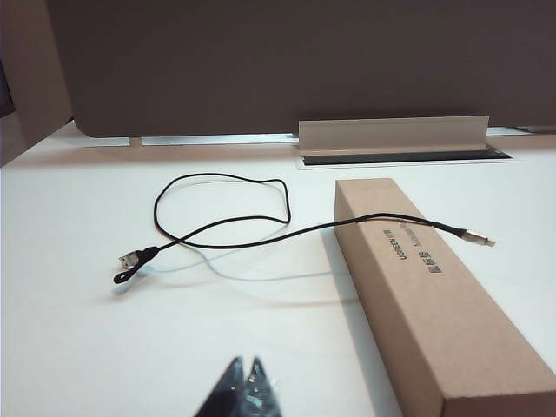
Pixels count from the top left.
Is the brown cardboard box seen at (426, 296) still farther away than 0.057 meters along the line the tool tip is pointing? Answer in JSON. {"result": true}
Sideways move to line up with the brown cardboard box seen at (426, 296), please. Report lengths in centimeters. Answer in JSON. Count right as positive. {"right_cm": 10.3}
